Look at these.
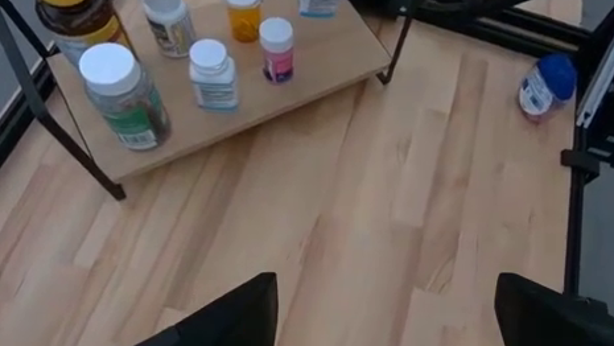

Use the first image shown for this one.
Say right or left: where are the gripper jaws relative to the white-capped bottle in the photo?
right
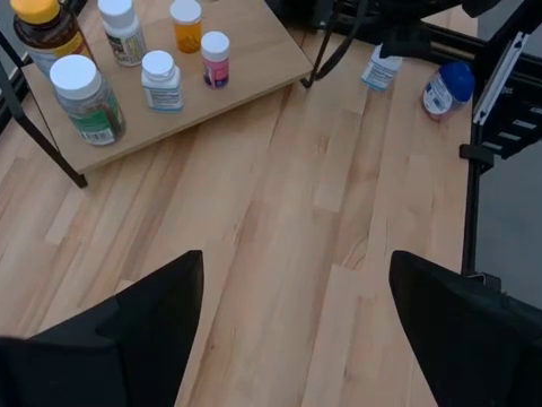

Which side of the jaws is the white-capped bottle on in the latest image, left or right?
left
